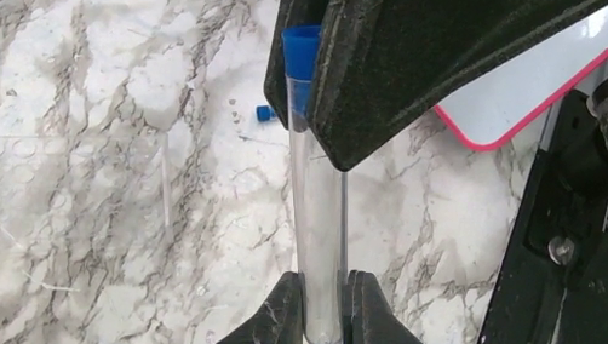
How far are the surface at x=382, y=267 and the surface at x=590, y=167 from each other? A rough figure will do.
21 cm
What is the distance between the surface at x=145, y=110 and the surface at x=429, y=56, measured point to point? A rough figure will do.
37 cm
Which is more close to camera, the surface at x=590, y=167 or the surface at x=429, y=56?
the surface at x=429, y=56
